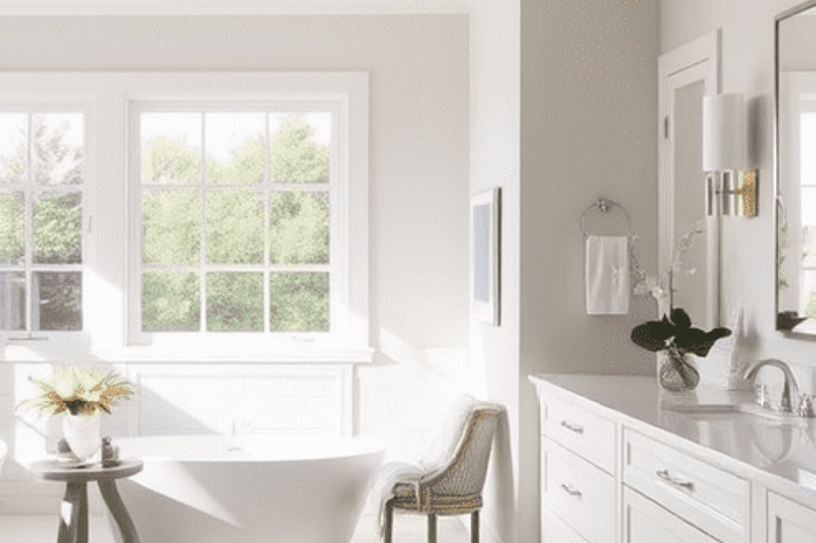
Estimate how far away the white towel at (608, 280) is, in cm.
511.3
